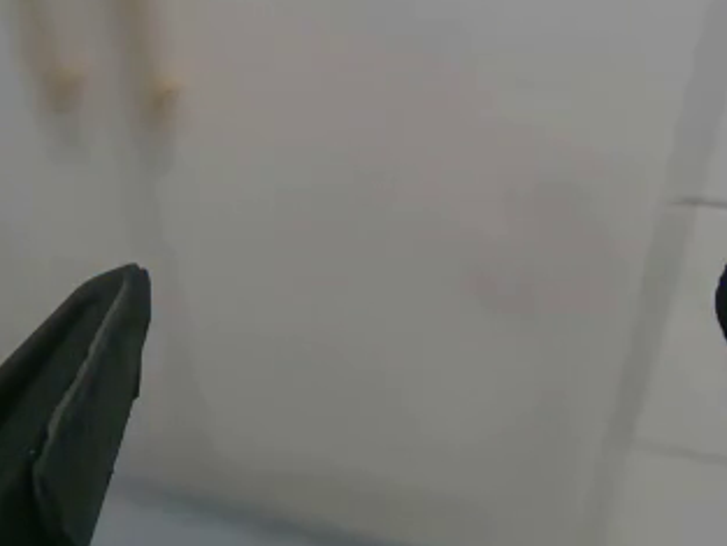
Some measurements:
Query: At what distance from the camera does the spot at <679, 56> appear? Answer in millimetres.
Result: 409 mm
Query: At what distance from the camera does the spot at <45, 194> appear? Answer in millimetres.
Result: 617 mm
Query: At what distance from the camera does the spot at <177, 47> appear? Answer in millimetres.
Result: 497 mm
Query: At what distance from the camera does the spot at <54, 117> appear? Answer in millimetres.
Result: 566 mm
Query: At what distance from the camera does the spot at <540, 389> appear? Answer in millimetres.
Result: 565 mm
